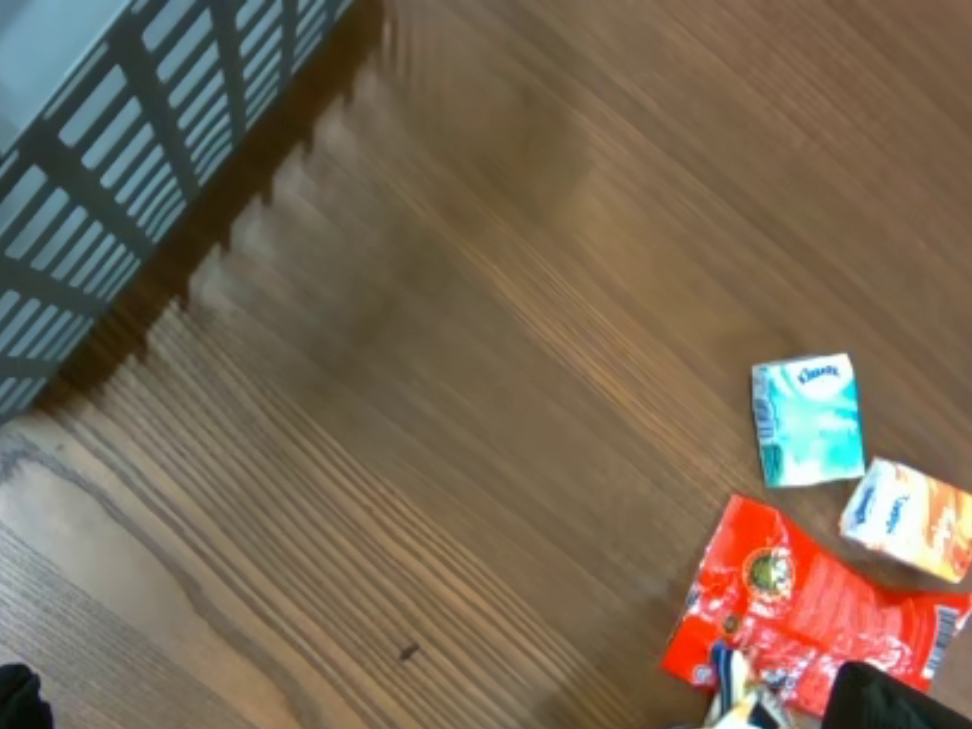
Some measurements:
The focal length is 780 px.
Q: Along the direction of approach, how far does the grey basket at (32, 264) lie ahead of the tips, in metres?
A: approx. 0.179 metres
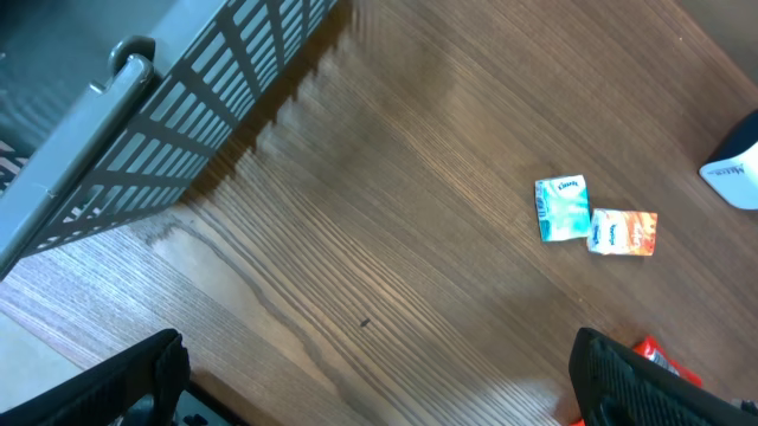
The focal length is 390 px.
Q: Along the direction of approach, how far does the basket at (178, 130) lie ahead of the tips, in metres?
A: approx. 0.180 metres
